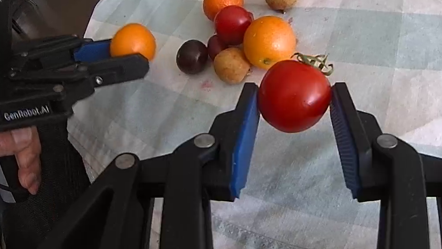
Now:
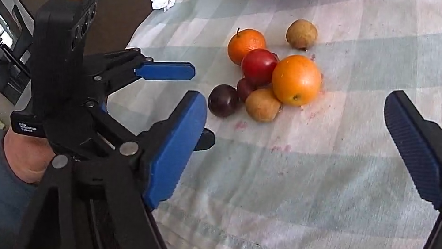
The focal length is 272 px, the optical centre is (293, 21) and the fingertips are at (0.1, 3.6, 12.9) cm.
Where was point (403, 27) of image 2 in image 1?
[388, 2]
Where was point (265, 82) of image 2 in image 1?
[236, 41]
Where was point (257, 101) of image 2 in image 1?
[226, 60]
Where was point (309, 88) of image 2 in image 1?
[281, 52]
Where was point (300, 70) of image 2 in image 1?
[274, 32]
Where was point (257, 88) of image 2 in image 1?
[228, 46]
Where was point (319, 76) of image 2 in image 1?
[294, 41]
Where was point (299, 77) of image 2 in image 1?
[272, 40]
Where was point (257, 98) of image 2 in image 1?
[226, 58]
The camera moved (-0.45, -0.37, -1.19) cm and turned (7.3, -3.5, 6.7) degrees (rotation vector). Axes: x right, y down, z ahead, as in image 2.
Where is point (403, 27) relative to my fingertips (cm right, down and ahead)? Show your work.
In image 1: (388, 2)
Lens distortion: small
Without the rotation = (388, 2) rotated by (-7.3, 3.5, -6.7) degrees = (406, 24)
Disparity in x = 406 − 403 = 3 px, too small to triangulate
Depth by eye ≈ 21.8 cm
Right of the camera ≈ 9.3 cm
Down from the camera ≈ 0.5 cm
Offset = (right, down, depth) − fingertips = (9.3, 0.5, 21.8) − (0.1, 3.6, 12.9) = (9.2, -3.1, 8.9) cm
If I closed now, would that point be between the fingertips? no
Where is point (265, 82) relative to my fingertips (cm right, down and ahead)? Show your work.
In image 1: (236, 41)
Lens distortion: small
Without the rotation = (236, 41) rotated by (-7.3, 3.5, -6.7) degrees = (257, 82)
Disparity in x = 257 − 265 = -8 px, too small to triangulate
Depth by eye ≈ 21.2 cm
Right of the camera = (x − centre x) × depth / focal length = (265 − 293) × 21.2 / 272 = -2.2 cm
Down from the camera = (y − centre y) × depth / focal length = (82 − 21) × 21.2 / 272 = 4.8 cm
Offset = (right, down, depth) − fingertips = (-2.2, 4.8, 21.2) − (0.1, 3.6, 12.9) = (-2.3, 1.2, 8.3) cm
If I closed now, would that point be between the fingertips? no
